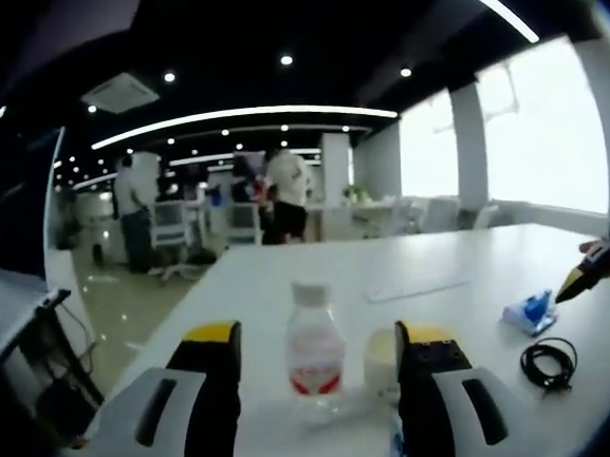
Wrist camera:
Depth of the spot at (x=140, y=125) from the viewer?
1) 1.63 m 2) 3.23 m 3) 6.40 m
2

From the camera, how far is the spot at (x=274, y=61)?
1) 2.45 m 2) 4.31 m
1

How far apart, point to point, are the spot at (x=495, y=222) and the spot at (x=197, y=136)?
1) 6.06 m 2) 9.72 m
1

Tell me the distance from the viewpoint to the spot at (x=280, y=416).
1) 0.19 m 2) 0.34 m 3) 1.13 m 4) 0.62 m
1

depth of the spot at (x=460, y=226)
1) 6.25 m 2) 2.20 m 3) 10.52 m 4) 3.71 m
2

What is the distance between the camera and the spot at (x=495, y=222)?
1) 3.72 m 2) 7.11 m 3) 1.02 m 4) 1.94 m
4

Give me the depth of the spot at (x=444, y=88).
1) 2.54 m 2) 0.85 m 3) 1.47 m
1

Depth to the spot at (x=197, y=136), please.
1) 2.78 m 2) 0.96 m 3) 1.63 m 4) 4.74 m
4

